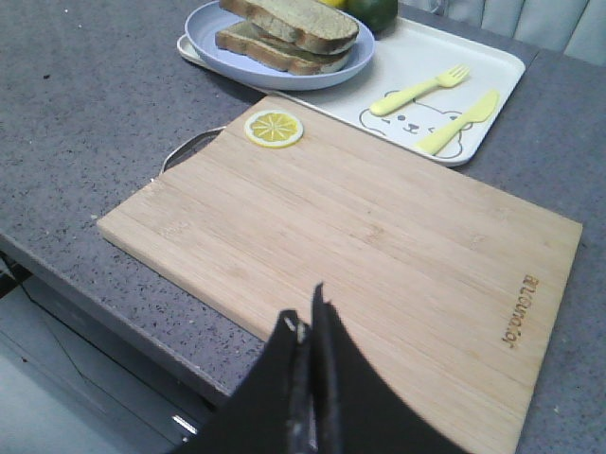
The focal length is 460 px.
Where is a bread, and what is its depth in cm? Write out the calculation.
Position in the image: (242, 38)
Endpoints: (217, 32), (341, 67)
Size in pixels = √((341 − 217)² + (67 − 32)²) = 129 px
True size ≈ 15.3 cm
Distance from the camera = focal length × true size ÷ size in pixels = 460 × 15.3 ÷ 129 = 54.6 cm
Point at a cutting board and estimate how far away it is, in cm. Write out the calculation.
Position in the image: (442, 270)
Endpoints: (155, 179), (546, 346)
Size in pixels = √((546 − 155)² + (346 − 179)²) = 425 px
True size ≈ 32.8 cm
Distance from the camera = focal length × true size ÷ size in pixels = 460 × 32.8 ÷ 425 = 35.5 cm
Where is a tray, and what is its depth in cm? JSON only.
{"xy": [415, 52], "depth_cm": 62.0}
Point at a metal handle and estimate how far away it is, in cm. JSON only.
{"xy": [186, 147], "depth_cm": 45.6}
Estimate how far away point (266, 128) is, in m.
0.460
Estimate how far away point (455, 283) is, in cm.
35.2
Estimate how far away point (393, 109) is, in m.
0.519
